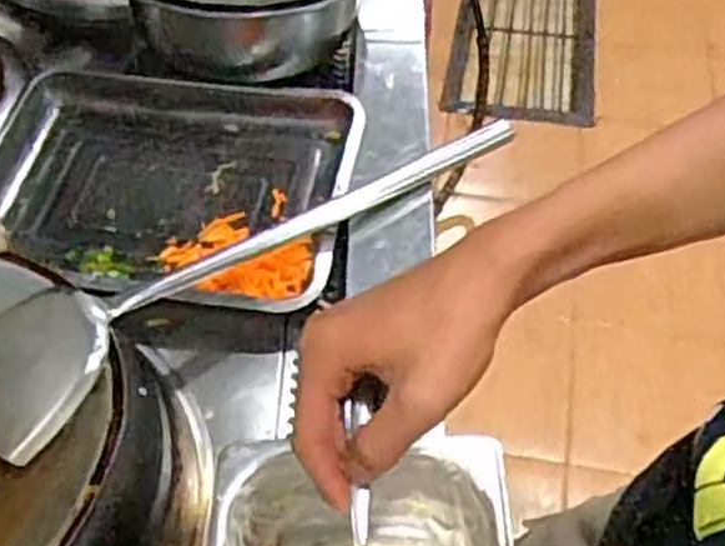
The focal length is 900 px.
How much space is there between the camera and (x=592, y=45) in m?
2.100

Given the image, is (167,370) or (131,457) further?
(167,370)

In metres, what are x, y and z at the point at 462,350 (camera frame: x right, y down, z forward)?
(0.044, 0.034, 0.395)

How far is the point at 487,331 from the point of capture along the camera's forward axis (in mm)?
399

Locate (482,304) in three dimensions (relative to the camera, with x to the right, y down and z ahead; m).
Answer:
(0.053, 0.014, 0.402)

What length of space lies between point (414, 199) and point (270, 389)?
0.211m

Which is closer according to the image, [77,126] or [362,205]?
[362,205]

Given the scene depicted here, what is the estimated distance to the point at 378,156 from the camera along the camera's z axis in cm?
81.7

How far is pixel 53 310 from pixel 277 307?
0.568 feet

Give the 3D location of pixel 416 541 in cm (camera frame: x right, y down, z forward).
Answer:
(3.4, 17.1, 57.8)

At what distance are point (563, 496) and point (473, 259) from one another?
3.652ft

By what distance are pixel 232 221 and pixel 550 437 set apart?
830 millimetres

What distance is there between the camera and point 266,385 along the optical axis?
0.715 m

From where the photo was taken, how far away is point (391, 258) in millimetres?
739

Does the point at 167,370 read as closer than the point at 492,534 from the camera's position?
No

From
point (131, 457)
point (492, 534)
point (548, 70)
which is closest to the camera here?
point (492, 534)

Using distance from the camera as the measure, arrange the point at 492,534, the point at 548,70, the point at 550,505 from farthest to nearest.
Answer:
the point at 548,70 > the point at 550,505 > the point at 492,534

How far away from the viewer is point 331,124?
84.9 centimetres

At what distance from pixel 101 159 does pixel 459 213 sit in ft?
3.391

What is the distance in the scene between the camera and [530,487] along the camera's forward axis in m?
1.435

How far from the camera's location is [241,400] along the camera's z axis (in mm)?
709

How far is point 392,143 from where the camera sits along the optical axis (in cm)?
82.9

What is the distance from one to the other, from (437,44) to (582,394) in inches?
32.52
